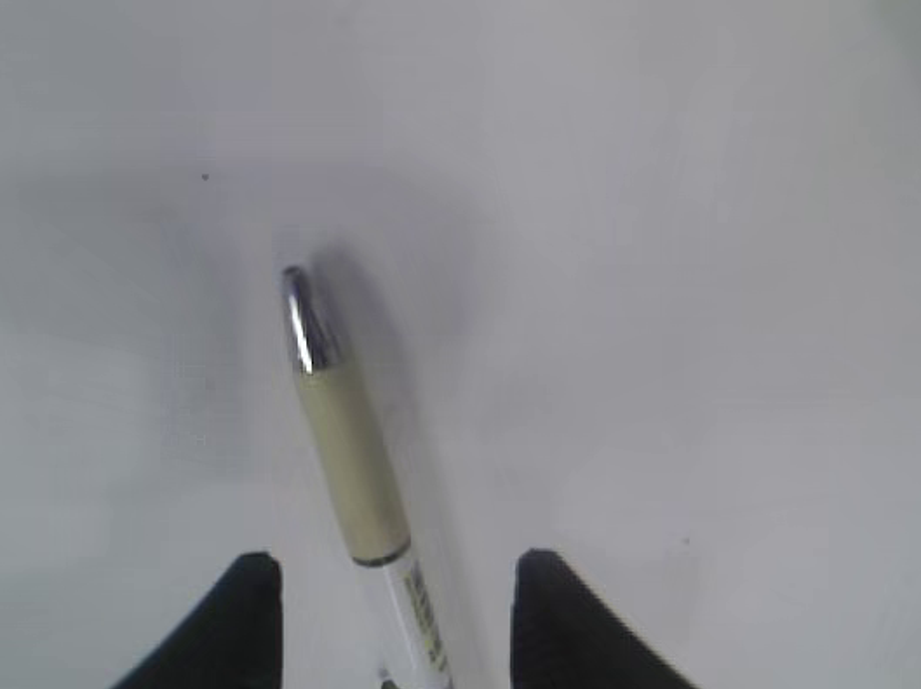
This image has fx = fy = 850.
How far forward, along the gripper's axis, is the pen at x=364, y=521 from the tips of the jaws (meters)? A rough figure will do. 0.03
